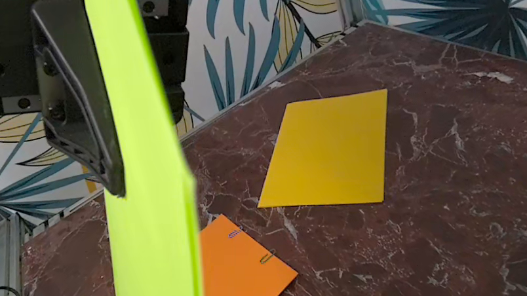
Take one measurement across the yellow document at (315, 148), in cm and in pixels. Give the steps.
Physical size ≈ 14.6 cm
Edge pixels: (274, 150), (385, 146)
Apparent size = √((385 - 274)² + (150 - 146)²) = 111 px
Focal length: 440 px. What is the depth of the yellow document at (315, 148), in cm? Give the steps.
Depth = focal length × physical size / apparent size = 440 × 14.6 / 111 = 57.9 cm
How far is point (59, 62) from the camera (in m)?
0.176
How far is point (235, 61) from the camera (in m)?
0.841
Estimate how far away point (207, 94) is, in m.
0.845
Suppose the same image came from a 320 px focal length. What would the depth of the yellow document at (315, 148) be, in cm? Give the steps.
Depth = focal length × physical size / apparent size = 320 × 14.6 / 111 = 42.1 cm
